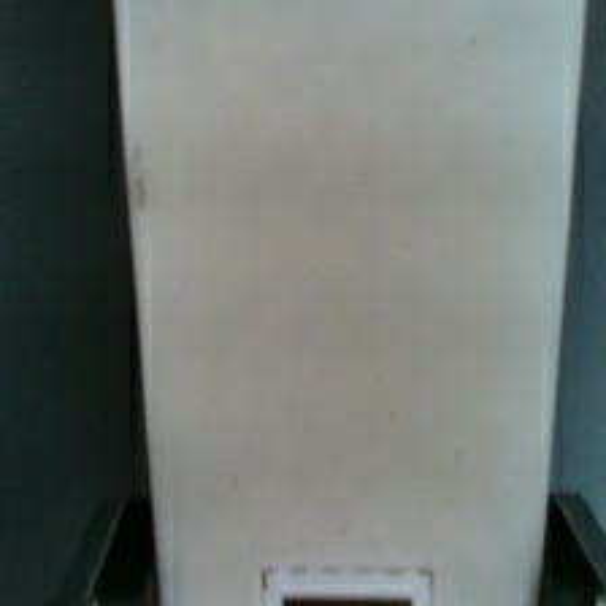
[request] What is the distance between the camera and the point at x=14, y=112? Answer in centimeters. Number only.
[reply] 9.1
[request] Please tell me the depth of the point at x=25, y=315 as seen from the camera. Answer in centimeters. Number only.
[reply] 9.6
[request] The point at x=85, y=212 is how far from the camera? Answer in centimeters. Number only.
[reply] 9.3
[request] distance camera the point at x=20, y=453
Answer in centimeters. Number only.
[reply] 10.1
